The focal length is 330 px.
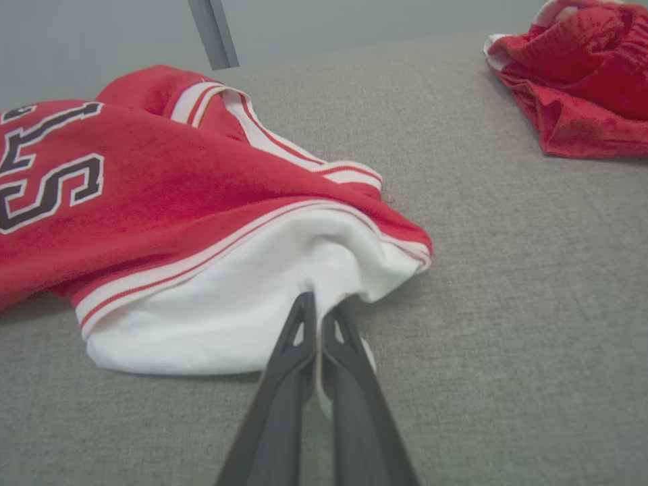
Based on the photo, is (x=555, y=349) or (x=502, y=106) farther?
(x=502, y=106)

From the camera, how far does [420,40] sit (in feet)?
1.141

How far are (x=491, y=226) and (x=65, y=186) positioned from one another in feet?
0.657

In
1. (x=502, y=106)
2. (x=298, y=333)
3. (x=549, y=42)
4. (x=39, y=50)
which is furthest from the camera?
(x=39, y=50)

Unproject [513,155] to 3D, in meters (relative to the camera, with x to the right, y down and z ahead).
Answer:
(0.103, -0.048, 0.189)

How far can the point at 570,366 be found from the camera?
0.374 ft

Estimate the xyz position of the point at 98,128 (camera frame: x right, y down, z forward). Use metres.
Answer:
(-0.108, -0.055, 0.158)

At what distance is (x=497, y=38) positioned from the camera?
0.263 m

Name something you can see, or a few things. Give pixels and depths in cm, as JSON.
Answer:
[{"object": "garment", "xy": [149, 202], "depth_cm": 15.0}]

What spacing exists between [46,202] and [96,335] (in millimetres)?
75

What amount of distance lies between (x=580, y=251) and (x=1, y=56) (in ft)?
3.139

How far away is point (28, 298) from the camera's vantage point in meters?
0.157

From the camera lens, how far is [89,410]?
4.75 inches

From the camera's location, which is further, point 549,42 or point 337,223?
point 549,42

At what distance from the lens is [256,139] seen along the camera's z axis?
0.201m

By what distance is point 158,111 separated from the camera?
8.08 inches

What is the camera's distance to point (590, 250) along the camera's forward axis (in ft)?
0.474

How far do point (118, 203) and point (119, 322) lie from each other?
0.056 m
